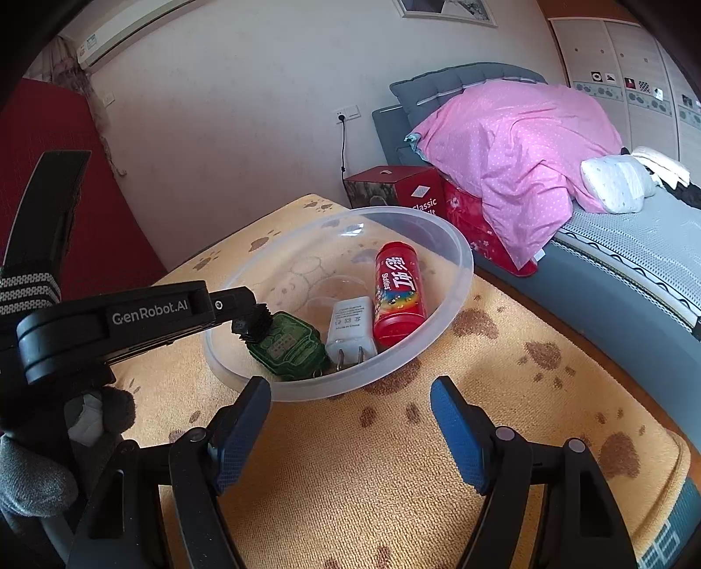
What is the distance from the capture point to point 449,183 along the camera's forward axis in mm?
1189

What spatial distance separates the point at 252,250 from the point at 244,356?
0.811ft

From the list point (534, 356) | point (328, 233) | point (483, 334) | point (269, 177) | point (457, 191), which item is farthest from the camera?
point (269, 177)

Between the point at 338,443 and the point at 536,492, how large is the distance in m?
0.110

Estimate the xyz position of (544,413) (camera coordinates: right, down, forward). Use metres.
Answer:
(0.101, 0.055, 0.107)

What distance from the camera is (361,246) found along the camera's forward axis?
0.959 feet

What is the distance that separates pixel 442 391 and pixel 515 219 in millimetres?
1038

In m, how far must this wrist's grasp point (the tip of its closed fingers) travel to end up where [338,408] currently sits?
0.036

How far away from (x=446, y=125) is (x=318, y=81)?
790mm

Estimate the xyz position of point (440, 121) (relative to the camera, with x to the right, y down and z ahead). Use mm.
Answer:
(478, -1011, 1147)

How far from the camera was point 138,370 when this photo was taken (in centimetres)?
25.3

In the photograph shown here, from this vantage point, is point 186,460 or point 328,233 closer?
point 186,460

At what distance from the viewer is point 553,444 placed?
0.093 m

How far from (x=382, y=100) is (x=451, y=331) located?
1773mm

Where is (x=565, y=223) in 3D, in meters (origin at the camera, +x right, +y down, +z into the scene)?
(0.750, -0.303, 0.697)

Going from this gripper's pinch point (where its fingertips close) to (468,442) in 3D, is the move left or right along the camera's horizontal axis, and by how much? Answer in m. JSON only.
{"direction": "right", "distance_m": 0.036}

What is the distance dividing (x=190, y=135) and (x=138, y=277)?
82.9 centimetres

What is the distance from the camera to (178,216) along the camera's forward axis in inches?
50.13

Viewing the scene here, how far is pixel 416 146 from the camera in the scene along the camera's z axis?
125.3 centimetres

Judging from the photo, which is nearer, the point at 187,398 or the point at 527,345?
the point at 527,345

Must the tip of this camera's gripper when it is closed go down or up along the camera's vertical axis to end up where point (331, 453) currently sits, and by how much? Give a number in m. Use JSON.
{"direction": "down", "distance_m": 0.043}

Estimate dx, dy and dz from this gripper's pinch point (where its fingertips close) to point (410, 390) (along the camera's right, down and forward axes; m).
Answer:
(0.033, 0.011, 0.020)

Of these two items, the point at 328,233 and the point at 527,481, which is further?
the point at 328,233

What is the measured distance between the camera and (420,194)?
1.157 metres

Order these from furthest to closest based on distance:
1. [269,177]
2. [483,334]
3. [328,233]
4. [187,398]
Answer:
1. [269,177]
2. [328,233]
3. [187,398]
4. [483,334]

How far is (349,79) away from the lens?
3.940ft

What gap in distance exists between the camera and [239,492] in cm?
12.3
